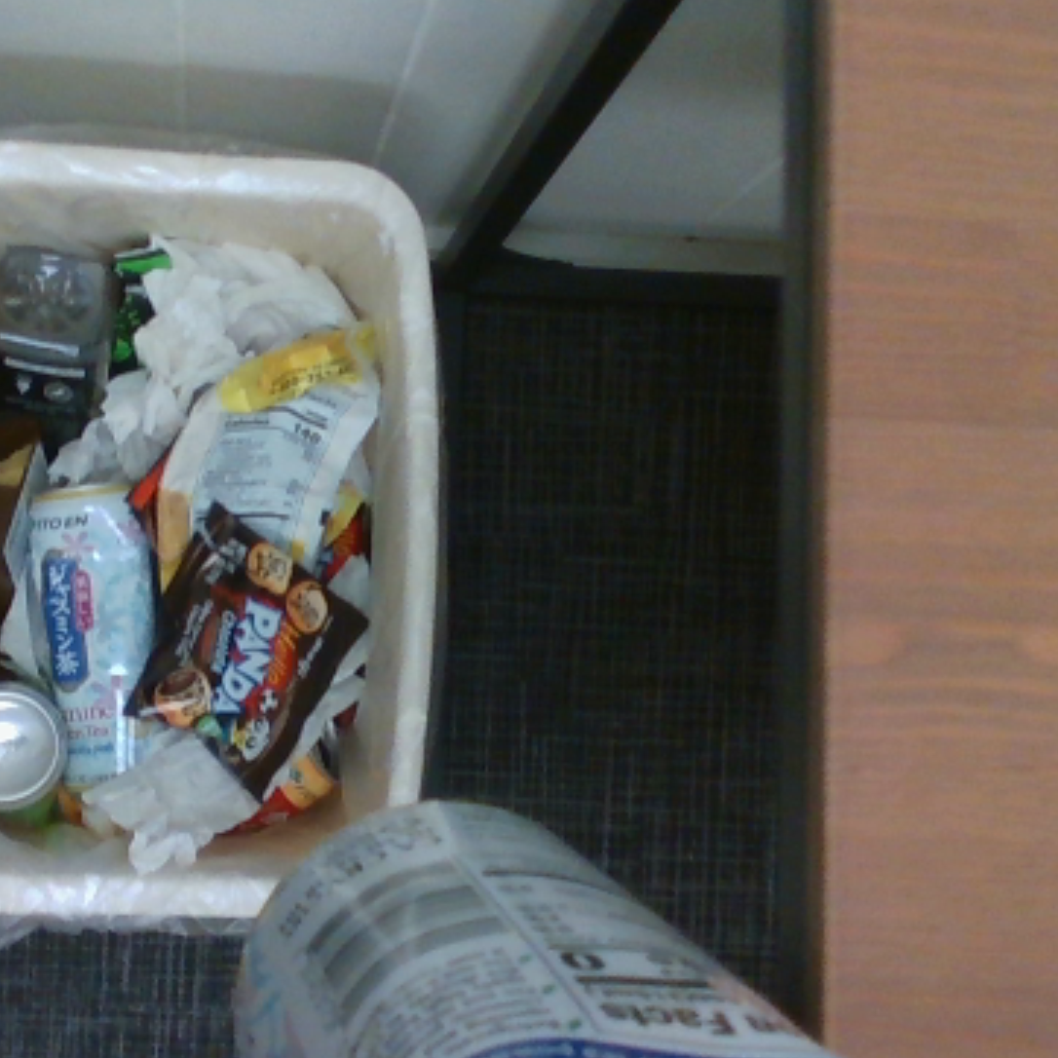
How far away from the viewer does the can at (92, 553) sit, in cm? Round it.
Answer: 81 centimetres
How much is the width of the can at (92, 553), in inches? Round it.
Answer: 2 inches
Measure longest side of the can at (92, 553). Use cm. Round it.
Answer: 13 centimetres
